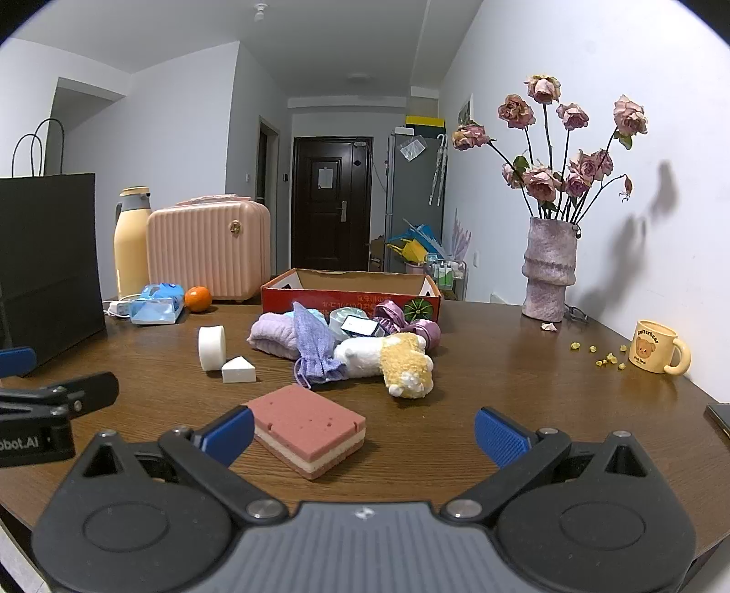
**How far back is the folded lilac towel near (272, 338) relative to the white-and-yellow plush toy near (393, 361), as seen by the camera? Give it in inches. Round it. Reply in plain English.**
The camera's distance to the folded lilac towel near (272, 338) is greater than its distance to the white-and-yellow plush toy near (393, 361) by 3 inches.

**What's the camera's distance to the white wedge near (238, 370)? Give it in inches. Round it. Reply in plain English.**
Relative to the camera, the white wedge near (238, 370) sits at a depth of 16 inches.

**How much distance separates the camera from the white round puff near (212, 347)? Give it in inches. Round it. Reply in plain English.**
The white round puff near (212, 347) is at a depth of 16 inches.

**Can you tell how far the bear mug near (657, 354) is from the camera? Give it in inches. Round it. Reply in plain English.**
From the lens, the bear mug near (657, 354) is about 17 inches away.

